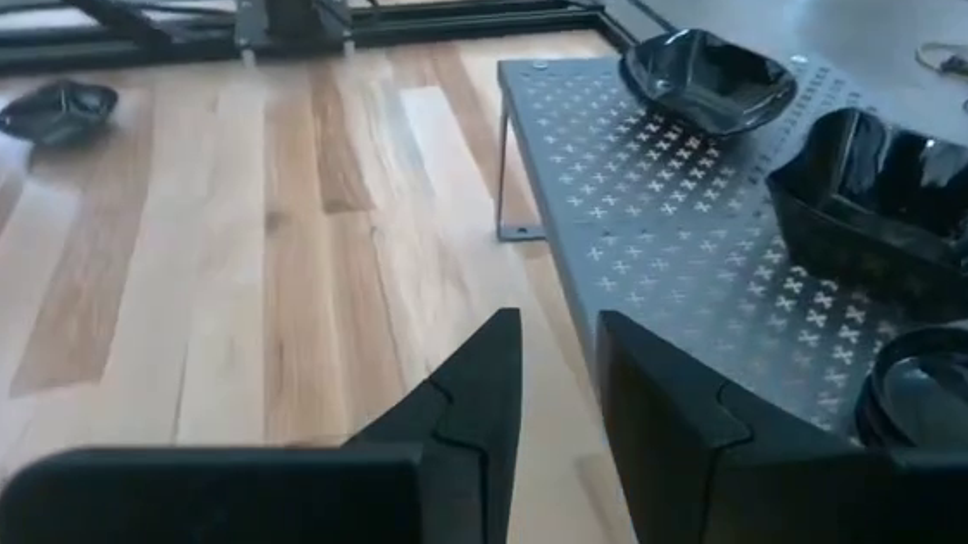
Input: Robot: what's my move to the dark glossy dish located at (710, 83) in my own frame, on all axes (centimetres)? Round it. Write numbers in words.
Output: Ten centimetres to the right / three centimetres up / twenty-one centimetres forward.
